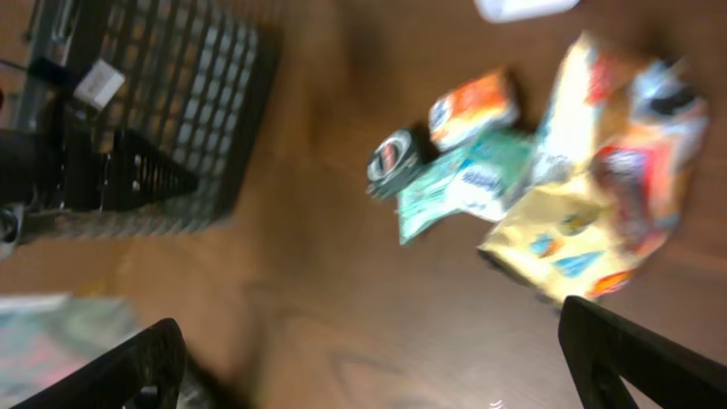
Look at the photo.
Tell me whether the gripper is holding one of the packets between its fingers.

No, there is nothing held between the gripper's fingers.

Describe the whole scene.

Several colorful items, including shiny packets, lie in a cluster on a brown wooden-looking surface. A dark basket with a grid of openings is at the upper left, with a black mechanical part in front of it. Two dark gripper fingers reach in from the bottom corners.

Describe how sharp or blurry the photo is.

The photo is quite blurry overall, with soft edges and unreadable packaging text.

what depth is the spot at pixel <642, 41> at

Approx. 294 mm

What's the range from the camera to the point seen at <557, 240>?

Approx. 231 mm

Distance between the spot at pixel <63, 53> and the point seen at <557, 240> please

Approx. 536 mm

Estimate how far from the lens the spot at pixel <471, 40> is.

Approx. 390 mm

